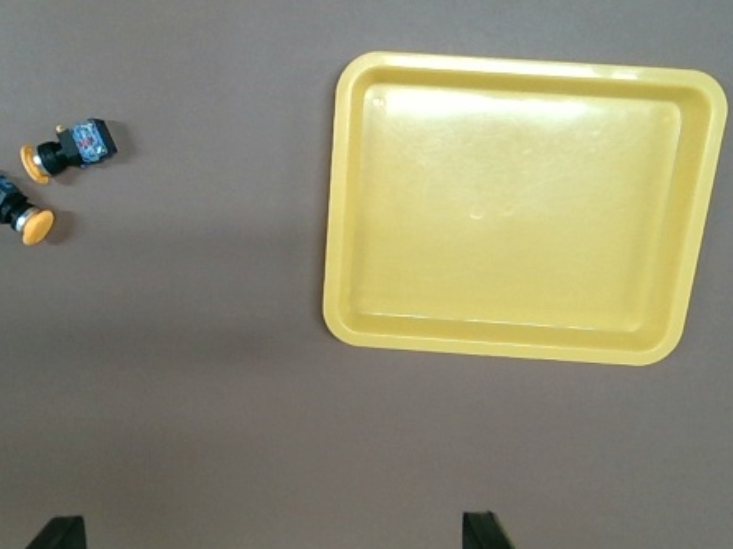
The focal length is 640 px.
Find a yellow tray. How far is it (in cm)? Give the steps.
Position in the image: (524, 208)
Edges: (329, 195), (705, 220)
Size in pixels = √((705 − 329)² + (220 − 195)²) = 377 px
True size ≈ 33.5 cm
Distance = focal length × true size / size in pixels = 640 × 33.5 / 377 = 56.9 cm
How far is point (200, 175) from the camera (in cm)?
60.0
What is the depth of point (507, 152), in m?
0.581
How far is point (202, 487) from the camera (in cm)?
67.7
